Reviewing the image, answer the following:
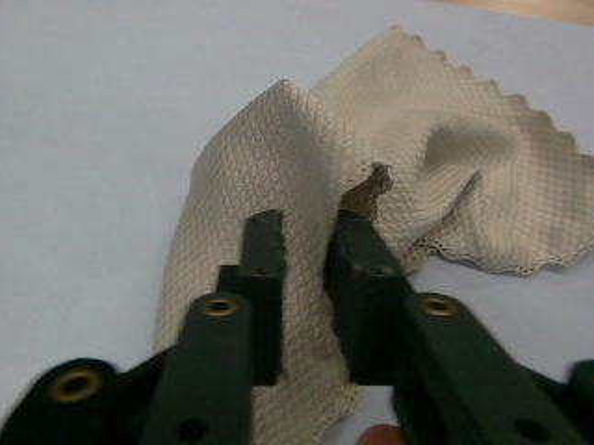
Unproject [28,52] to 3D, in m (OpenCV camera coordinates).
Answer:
(-0.164, -0.104, 0.235)

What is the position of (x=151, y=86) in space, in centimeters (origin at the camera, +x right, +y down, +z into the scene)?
(-8.0, -7.5, 21.7)

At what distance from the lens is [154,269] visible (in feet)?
0.52

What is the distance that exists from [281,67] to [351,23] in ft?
0.19

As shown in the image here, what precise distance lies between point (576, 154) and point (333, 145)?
12.2 centimetres

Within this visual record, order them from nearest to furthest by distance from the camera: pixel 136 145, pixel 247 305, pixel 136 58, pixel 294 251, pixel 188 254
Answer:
1. pixel 247 305
2. pixel 294 251
3. pixel 188 254
4. pixel 136 145
5. pixel 136 58

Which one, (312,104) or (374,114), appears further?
(374,114)

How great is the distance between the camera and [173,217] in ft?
0.56

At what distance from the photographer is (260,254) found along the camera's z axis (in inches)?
3.23

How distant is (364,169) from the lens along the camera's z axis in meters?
0.09

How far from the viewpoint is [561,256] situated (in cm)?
15.7

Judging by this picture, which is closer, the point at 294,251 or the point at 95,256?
the point at 294,251

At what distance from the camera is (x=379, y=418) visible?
11.7 cm

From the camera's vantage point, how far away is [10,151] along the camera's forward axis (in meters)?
0.19

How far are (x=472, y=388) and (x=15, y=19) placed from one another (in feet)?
1.08

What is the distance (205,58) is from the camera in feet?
0.75

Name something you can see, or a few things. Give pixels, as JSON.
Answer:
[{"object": "beige cloth", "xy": [400, 175]}]
